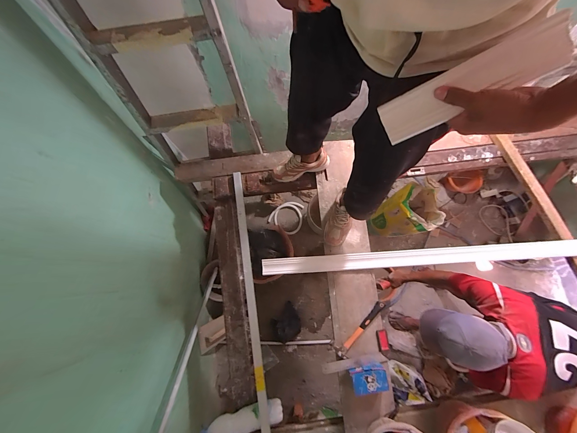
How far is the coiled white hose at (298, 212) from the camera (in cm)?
198.3
